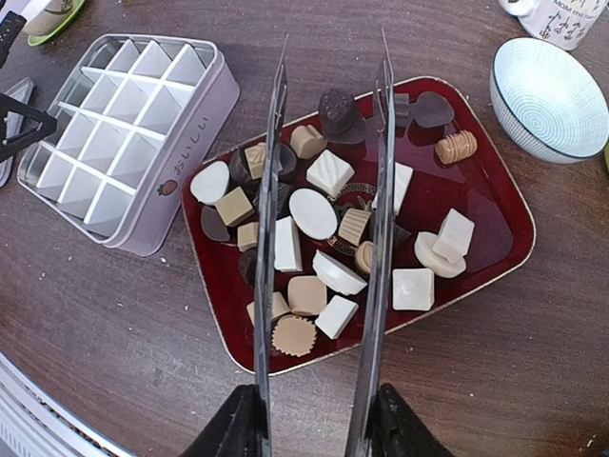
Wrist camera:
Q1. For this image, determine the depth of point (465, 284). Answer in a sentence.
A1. The camera sees point (465, 284) at a depth of 20.5 cm.

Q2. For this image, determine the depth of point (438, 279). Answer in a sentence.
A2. The camera sees point (438, 279) at a depth of 21.1 cm.

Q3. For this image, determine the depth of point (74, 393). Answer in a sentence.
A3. The camera sees point (74, 393) at a depth of 23.1 cm.

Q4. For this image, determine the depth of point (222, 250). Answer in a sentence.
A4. The camera sees point (222, 250) at a depth of 23.9 cm.

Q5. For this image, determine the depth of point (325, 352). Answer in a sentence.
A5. The camera sees point (325, 352) at a depth of 19.8 cm.

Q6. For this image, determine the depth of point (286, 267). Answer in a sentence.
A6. The camera sees point (286, 267) at a depth of 21.2 cm.

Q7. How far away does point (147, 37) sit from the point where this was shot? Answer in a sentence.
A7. The distance from the camera to point (147, 37) is 24.6 cm.

